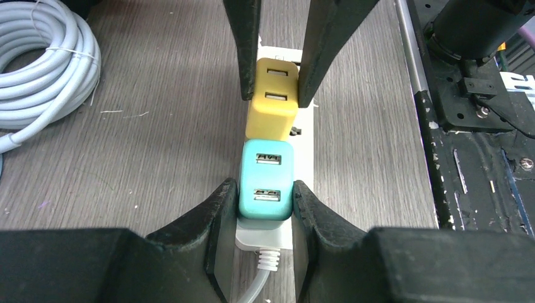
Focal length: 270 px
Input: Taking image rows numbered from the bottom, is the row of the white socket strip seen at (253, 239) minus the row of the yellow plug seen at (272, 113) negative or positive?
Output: negative
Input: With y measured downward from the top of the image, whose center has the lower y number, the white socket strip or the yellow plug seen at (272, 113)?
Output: the yellow plug
